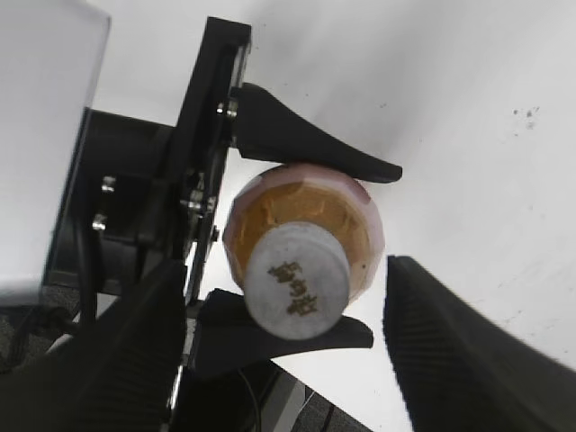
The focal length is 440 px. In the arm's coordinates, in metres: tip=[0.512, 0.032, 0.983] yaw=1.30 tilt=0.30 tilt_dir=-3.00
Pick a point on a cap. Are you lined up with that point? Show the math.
Cap: pixel (297, 280)
Spot straight below the gripper: (286, 292)
Error right in the picture ≈ 0.003 m
Error up in the picture ≈ 0.006 m
Picture right, in the arm's axes = (cos(yaw), sin(yaw)) = (cos(1.30), sin(1.30)) = (0.267, 0.964)
Picture up, in the arm's axes = (-sin(yaw), cos(yaw)) = (-0.964, 0.267)
Move = error right × picture right + error up × picture up = 0.003 × (0.267, 0.964) + 0.006 × (-0.964, 0.267) = (-0.005, 0.004) m
Goal = tip + move = (0.512, 0.032) + (-0.005, 0.004) = (0.507, 0.036) m
Distance to move = √((-0.005)² + 0.004²) = 0.006 m
Lined up (within 0.02 m)? 0.006 < 0.02, so yes
